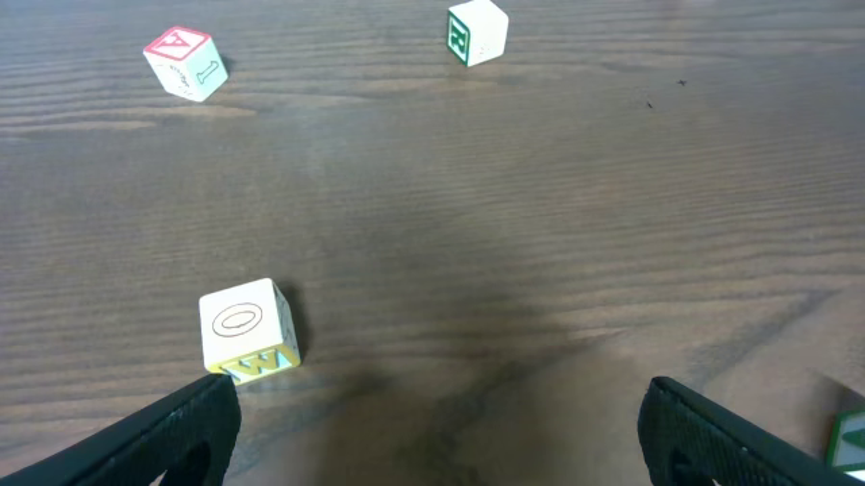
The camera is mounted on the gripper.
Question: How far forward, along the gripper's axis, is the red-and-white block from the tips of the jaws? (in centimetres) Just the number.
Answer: 21.4

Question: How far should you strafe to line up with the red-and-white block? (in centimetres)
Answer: 15.3 to the left

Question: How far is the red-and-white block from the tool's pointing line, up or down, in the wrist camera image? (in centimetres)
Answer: 6.0 up

